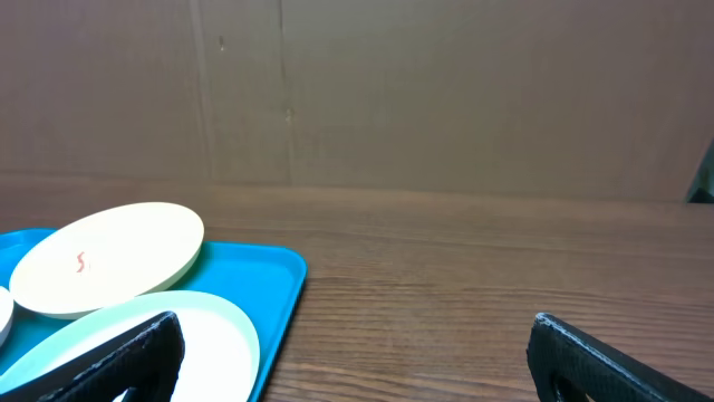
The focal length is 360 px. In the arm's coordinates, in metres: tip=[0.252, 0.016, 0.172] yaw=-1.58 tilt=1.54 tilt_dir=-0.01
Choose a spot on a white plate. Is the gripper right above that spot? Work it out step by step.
White plate: at (117, 256)
Where the gripper would land: below the image
Offset right in the image ~ -0.280 m
Offset up in the image ~ 0.277 m
Image right, in the arm's axes = (cos(yaw), sin(yaw)) = (cos(-1.58), sin(-1.58)) = (-0.009, -1.000)
Image up, in the arm's axes = (-sin(yaw), cos(yaw)) = (1.000, -0.009)
Move = offset right * image right + offset up * image up = -0.280 * (-0.009, -1.000) + 0.277 * (1.000, -0.009) = (0.280, 0.278) m
Target = tip + move = (0.252, 0.016) + (0.280, 0.278) = (0.532, 0.294) m
Distance to move = sqrt(0.280**2 + 0.278**2) = 0.395 m
Lined up (within 0.02 m)? 0.395 >= 0.02, so no
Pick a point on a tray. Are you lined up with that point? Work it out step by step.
Tray: at (249, 274)
Where the gripper would land: below the image
Offset right in the image ~ -0.118 m
Offset up in the image ~ 0.257 m
Image right, in the arm's axes = (cos(yaw), sin(yaw)) = (cos(-1.58), sin(-1.58)) = (-0.009, -1.000)
Image up, in the arm's axes = (-sin(yaw), cos(yaw)) = (1.000, -0.009)
Move = offset right * image right + offset up * image up = -0.118 * (-0.009, -1.000) + 0.257 * (1.000, -0.009) = (0.258, 0.116) m
Target = tip + move = (0.252, 0.016) + (0.258, 0.116) = (0.510, 0.132) m
Distance to move = sqrt(0.258**2 + 0.116**2) = 0.283 m
Lined up (within 0.02 m)? 0.283 >= 0.02, so no
